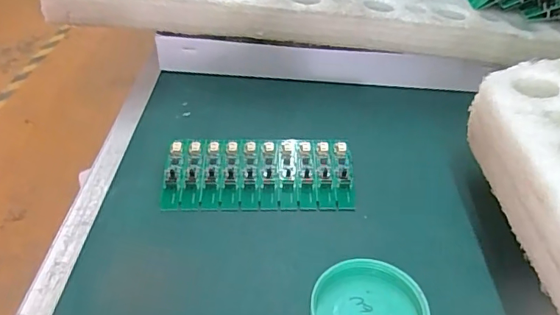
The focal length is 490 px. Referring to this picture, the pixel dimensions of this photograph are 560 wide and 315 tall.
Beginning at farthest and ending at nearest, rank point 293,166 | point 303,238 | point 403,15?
point 403,15 > point 293,166 > point 303,238

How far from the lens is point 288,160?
1.216 ft

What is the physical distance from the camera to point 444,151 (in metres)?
0.411

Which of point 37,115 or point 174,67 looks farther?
point 37,115

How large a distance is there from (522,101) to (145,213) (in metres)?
0.256

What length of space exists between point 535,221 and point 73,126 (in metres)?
1.716

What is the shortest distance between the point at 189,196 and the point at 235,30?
6.84 inches

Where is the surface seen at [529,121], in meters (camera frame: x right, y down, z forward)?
(0.141, -0.020, 0.267)

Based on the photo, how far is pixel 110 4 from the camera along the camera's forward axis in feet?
1.442

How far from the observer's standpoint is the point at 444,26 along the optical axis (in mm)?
424

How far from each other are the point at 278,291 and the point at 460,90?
0.987 feet

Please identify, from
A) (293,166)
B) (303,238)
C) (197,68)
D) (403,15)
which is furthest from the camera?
(197,68)

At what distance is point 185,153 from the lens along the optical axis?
372mm

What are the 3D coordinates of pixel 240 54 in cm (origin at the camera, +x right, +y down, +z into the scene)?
(-3.7, -9.9, 46.7)

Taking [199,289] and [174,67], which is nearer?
[199,289]

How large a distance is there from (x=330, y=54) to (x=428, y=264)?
0.228 meters

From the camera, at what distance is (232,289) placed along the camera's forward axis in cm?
29.8

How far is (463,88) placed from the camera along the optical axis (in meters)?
0.479

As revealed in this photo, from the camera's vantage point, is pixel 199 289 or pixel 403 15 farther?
pixel 403 15

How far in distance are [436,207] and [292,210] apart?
108 mm

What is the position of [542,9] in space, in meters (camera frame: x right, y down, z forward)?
(0.250, -0.141, 0.448)

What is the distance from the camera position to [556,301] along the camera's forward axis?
0.815 ft

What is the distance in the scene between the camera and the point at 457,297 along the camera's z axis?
0.295 metres
